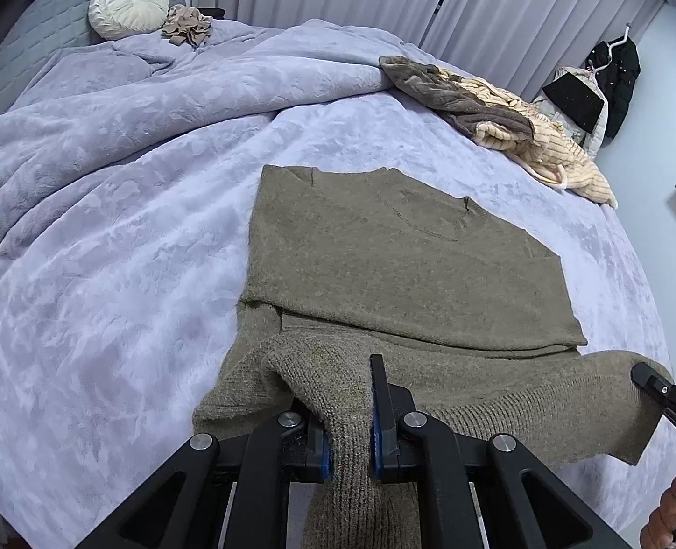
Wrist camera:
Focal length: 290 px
**Need depth of point x=244, y=208 from the camera. Roughly is fine.**
294 mm

**Depth ordering question: point x=475, y=458 in front of point x=285, y=218 relative to the camera? (yes/no)**
yes

**From this vantage point, how far off is point x=577, y=334? Roughly is fine.**
274 mm

**please estimate depth for point x=219, y=131
Roughly is fine.**
350 mm

**Going by depth from the camera, is point x=287, y=49 the nearer one relative to point x=211, y=313? (yes/no)**
no

**Estimate how far point x=285, y=218 lies from point x=577, y=334 in the physical scene. Roughly is fine.**
387 mm

